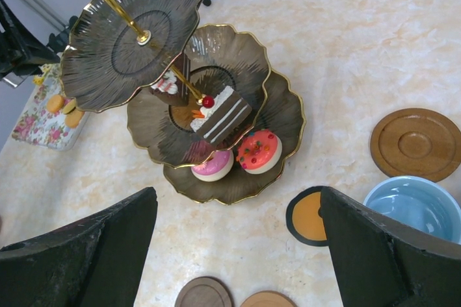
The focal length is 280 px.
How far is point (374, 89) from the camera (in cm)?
43.2
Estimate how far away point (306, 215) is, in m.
0.389
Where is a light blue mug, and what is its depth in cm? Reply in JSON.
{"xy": [407, 198], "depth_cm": 33.9}
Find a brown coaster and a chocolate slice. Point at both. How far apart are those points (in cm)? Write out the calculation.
Brown coaster: at (417, 139), depth ≈ 37.5 cm
Chocolate slice: at (225, 115), depth ≈ 31.0 cm
Gap in the image plane ≈ 25.3 cm
Depth gap = 37.5 - 31.0 = 6.5 cm
Total distance = √(gap in the image plane² + depth gap²) = √(25.3² + 6.5²) = 26.1 cm
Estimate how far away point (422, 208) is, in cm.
33.2
